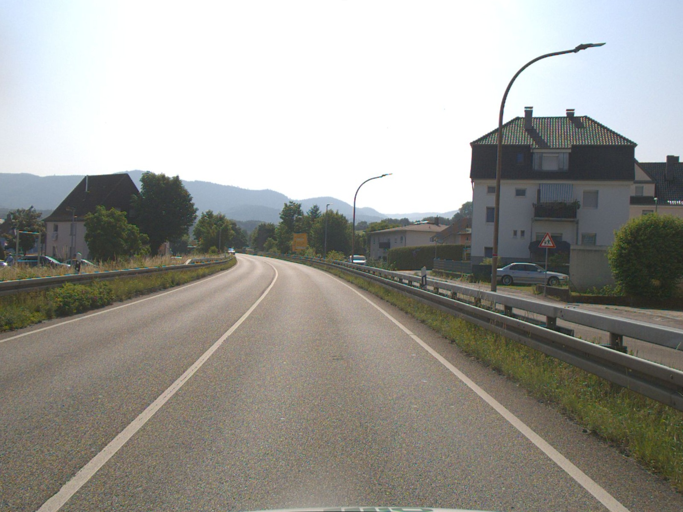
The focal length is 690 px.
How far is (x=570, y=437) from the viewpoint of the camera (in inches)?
233

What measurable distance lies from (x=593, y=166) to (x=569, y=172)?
6.27ft

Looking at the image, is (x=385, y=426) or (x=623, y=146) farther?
(x=623, y=146)

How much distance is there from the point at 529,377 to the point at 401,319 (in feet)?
27.6

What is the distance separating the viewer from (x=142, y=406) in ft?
22.9

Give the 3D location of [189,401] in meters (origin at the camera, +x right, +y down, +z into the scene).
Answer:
(-1.60, 1.46, 7.26)

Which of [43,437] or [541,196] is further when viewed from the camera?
[541,196]

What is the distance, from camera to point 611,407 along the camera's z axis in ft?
20.0

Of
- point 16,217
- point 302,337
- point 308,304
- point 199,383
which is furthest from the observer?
point 16,217

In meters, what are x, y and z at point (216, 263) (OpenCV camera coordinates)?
(-9.40, 0.56, 51.71)

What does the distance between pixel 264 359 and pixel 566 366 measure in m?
4.27

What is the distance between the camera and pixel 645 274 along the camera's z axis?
33.0m

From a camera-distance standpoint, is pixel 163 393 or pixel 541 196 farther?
pixel 541 196

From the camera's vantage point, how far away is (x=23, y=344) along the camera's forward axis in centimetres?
1170

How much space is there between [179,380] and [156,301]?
14055 millimetres

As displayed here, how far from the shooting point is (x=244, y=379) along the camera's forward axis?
27.9 feet

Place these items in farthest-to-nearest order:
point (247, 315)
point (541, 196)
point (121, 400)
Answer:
point (541, 196), point (247, 315), point (121, 400)

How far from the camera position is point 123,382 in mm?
8285

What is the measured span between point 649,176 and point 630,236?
1831 inches

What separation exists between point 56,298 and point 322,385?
10.4 meters

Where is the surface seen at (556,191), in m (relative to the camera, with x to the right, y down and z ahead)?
(16.80, -4.81, 53.90)

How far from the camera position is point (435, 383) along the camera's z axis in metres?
8.42

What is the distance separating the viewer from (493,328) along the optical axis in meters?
10.8
